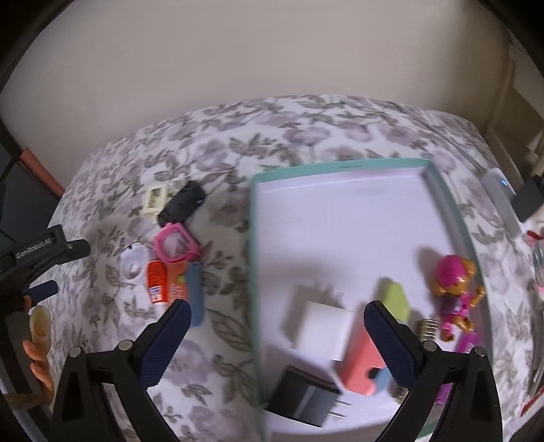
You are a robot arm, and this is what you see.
**closest to cam between the spot at pixel (311, 90) and the spot at pixel (208, 214)? Tell me briefly.**
Should be the spot at pixel (208, 214).

**Between the spot at pixel (170, 333) and the spot at pixel (195, 333), how much farther out is the latter? Tell me briefly.**
It's 10.8 cm deeper.

**Depth reading at the spot at pixel (212, 272)? Tell me briefly.**
21.5 cm or so.

**At what distance from the camera does the spot at pixel (359, 396) appear? Tell me briefly.**
I'd estimate 13.3 cm.

